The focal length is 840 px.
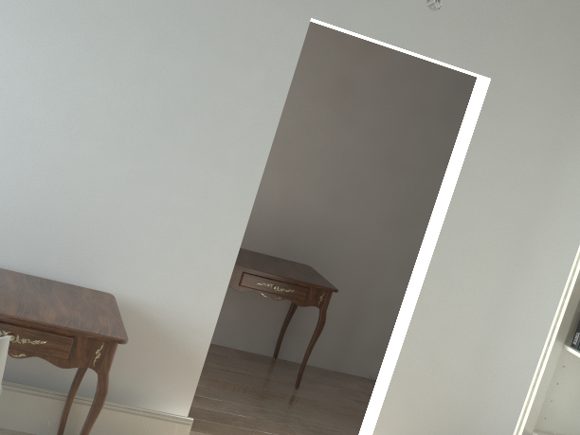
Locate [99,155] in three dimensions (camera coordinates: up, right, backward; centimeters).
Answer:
(25, -78, -341)

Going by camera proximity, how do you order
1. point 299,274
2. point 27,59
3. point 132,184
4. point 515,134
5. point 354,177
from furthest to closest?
point 354,177 > point 299,274 > point 515,134 > point 132,184 > point 27,59

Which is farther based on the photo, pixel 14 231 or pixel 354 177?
pixel 354 177

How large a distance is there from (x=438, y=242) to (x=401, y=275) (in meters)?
1.85

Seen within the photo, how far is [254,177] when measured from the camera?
3636mm

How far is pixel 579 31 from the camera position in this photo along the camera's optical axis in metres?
3.95

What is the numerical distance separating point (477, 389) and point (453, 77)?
2244 millimetres

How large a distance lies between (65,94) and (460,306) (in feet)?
6.81

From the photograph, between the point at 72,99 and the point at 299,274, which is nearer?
the point at 72,99

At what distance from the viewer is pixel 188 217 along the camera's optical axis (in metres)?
3.58

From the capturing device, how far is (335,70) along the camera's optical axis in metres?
5.35

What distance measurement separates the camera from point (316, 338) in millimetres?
5119

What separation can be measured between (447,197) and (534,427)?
3.52 ft

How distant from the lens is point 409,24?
12.1 ft

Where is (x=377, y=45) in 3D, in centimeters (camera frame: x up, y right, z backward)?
(110, 56, -540)

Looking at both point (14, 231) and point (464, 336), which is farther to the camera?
point (464, 336)

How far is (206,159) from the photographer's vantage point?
3.55 meters

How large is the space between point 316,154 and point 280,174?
0.89 feet

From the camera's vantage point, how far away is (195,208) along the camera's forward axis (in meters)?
3.59

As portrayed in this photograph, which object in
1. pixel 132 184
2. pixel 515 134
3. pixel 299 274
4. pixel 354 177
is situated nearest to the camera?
pixel 132 184

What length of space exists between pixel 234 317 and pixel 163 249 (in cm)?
200

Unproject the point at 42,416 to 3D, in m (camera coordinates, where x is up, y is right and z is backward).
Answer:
(-0.83, -1.03, -3.49)

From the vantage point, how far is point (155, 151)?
137 inches
